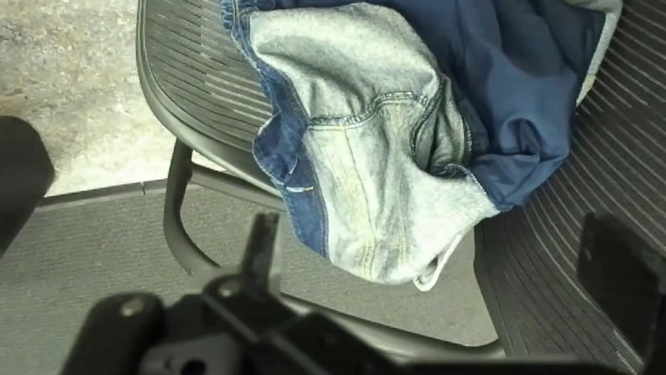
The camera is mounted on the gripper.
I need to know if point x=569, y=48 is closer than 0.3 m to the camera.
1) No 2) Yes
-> 1
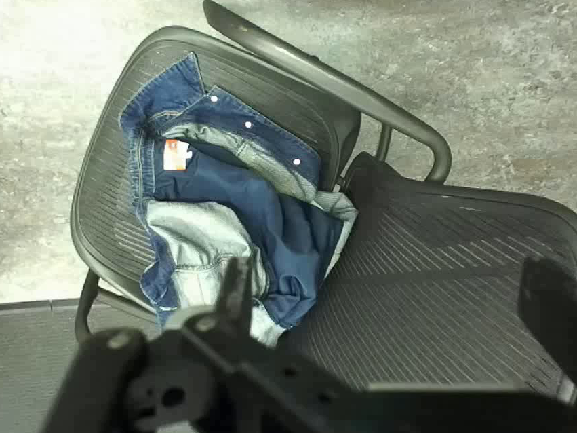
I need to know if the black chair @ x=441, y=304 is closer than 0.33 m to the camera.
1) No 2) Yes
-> 1
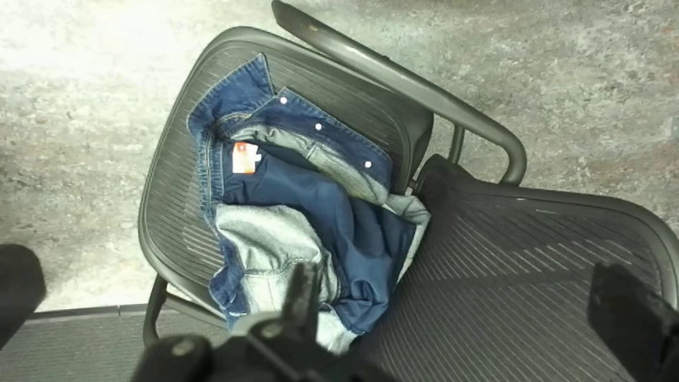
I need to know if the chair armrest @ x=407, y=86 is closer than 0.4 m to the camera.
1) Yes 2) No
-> 2
